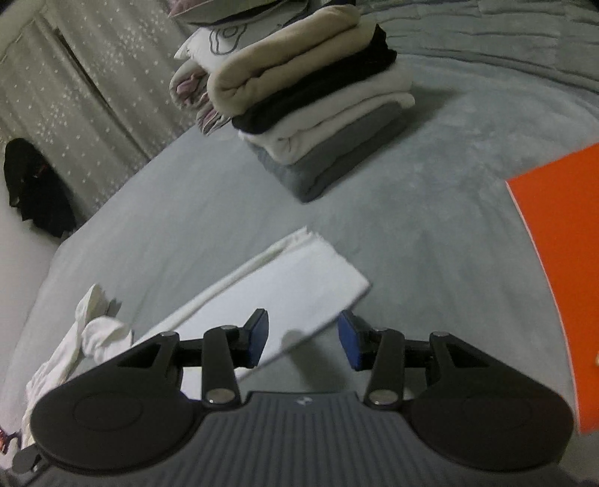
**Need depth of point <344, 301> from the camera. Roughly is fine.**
0.17 m

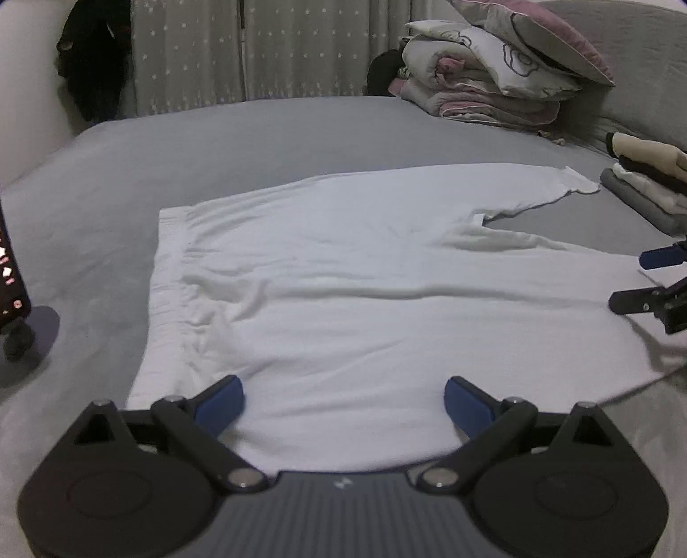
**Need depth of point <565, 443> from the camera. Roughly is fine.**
0.06 m

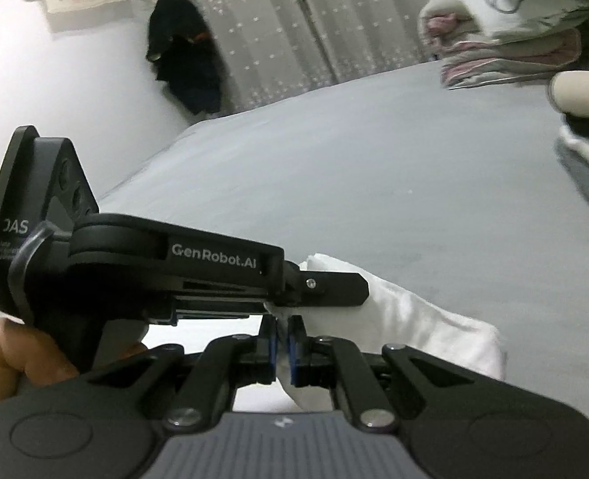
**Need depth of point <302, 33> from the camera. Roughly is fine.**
2.04 m

